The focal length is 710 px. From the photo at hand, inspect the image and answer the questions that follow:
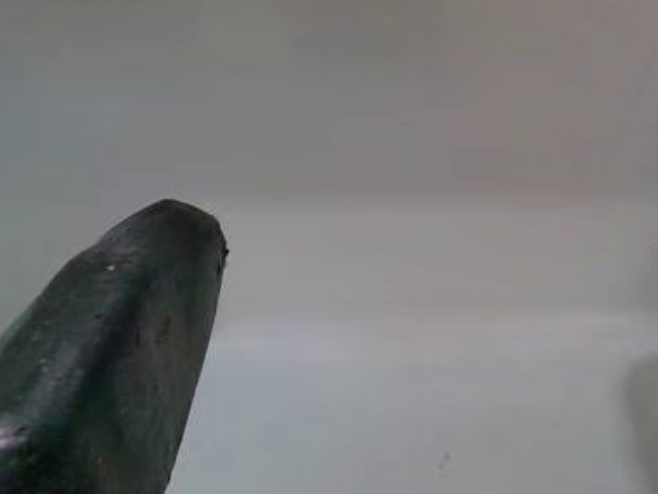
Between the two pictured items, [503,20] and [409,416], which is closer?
[503,20]

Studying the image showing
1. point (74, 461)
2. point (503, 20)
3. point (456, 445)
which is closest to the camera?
point (74, 461)

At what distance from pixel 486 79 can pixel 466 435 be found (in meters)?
0.09

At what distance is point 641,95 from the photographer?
0.14 metres

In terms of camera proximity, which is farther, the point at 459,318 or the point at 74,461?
the point at 459,318

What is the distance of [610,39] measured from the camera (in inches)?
4.95

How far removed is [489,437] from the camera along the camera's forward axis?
0.18 metres

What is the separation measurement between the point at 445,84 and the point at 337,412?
0.10 metres

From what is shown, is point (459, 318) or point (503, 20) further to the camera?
point (459, 318)

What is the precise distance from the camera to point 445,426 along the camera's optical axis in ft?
0.60

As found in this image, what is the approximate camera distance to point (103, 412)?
0.215 ft

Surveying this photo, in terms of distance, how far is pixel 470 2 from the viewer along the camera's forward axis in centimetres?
12.1

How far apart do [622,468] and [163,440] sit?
130 millimetres

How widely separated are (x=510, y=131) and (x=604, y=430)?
84 mm

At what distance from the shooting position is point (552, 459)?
174 millimetres

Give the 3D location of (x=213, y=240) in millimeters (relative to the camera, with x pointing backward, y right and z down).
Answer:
(-95, -15, -1)

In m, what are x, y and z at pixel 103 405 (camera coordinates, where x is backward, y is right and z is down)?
(-0.065, -0.020, 0.014)

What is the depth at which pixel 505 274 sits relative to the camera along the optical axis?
17.8 centimetres

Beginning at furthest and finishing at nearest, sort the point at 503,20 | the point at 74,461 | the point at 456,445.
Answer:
the point at 456,445, the point at 503,20, the point at 74,461

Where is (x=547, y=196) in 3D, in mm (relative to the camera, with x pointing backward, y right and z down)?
(-156, 49, -11)

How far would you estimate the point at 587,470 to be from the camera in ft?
0.56

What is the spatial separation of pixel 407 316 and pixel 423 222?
0.04 metres
